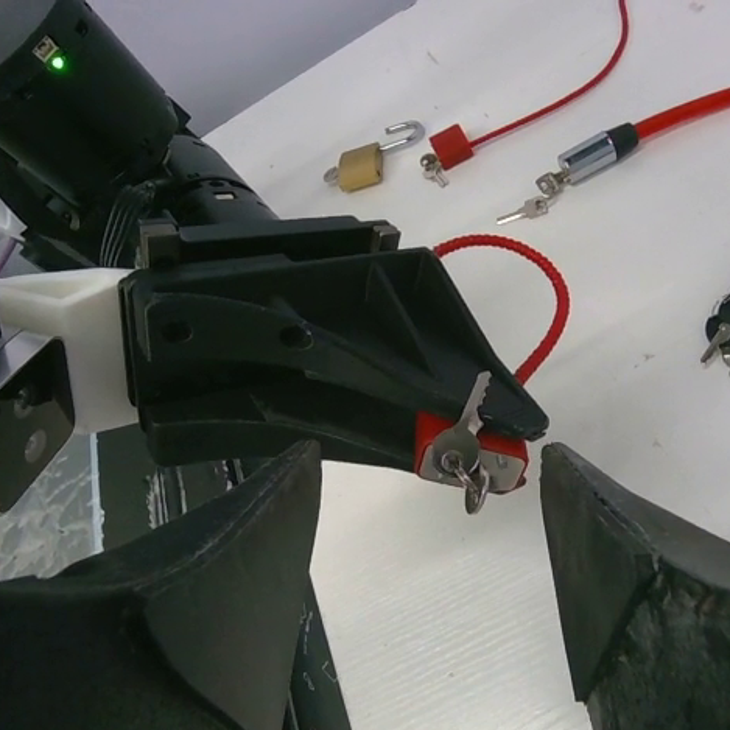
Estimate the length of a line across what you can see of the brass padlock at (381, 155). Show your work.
True size ≈ 10.3 cm
Edge pixels: (332, 184), (424, 131)
Size in the image = √((424 − 332)² + (184 − 131)²) = 106 px
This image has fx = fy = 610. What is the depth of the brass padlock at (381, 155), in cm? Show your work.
Depth = focal length × true size / size in the image = 610 × 10.3 / 106 = 59.3 cm
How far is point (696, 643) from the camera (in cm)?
6.2
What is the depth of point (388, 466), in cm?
20.2
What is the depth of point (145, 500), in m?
0.485
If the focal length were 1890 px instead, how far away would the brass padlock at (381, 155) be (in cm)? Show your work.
Depth = focal length × true size / size in the image = 1890 × 10.3 / 106 = 183.7 cm
